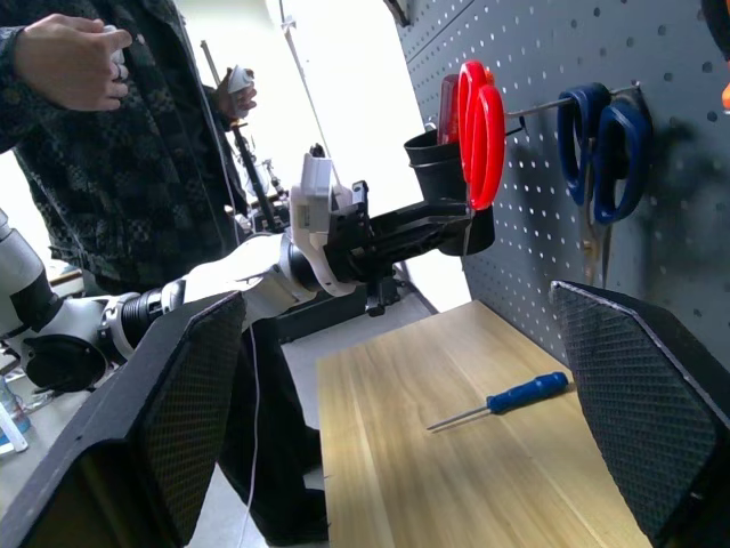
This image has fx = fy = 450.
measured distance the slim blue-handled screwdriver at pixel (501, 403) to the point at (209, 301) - 42.8 cm.
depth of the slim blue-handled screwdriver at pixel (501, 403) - 45.9 cm.
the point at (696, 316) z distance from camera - 28.1 cm.
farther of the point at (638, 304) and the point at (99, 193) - The point at (99, 193).
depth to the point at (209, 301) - 8.9 cm.
